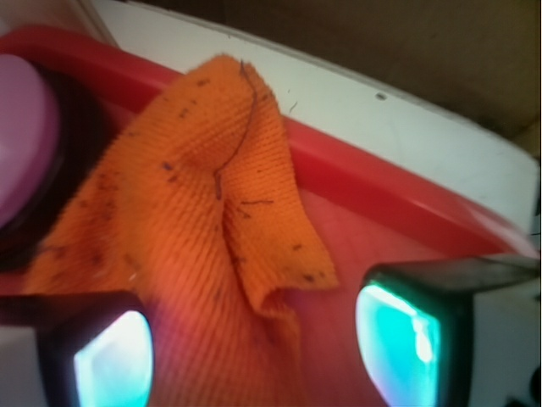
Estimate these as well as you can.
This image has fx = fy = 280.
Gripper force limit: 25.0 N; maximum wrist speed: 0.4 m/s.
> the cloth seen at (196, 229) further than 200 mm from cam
No
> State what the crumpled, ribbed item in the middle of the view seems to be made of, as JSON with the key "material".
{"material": "fabric"}
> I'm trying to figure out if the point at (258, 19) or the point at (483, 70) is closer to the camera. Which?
The point at (483, 70)
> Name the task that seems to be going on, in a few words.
Picking up or placing a cloth
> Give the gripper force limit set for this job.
25.0 N
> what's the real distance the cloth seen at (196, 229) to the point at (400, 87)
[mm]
117 mm
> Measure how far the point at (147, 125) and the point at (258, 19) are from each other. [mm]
83 mm
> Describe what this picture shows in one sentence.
A crumpled orange ribbed cloth with dark specks and threads on it lies in a red tray, with a round purple-topped object at the left and two gripper fingers with glowing teal tips at the bottom.
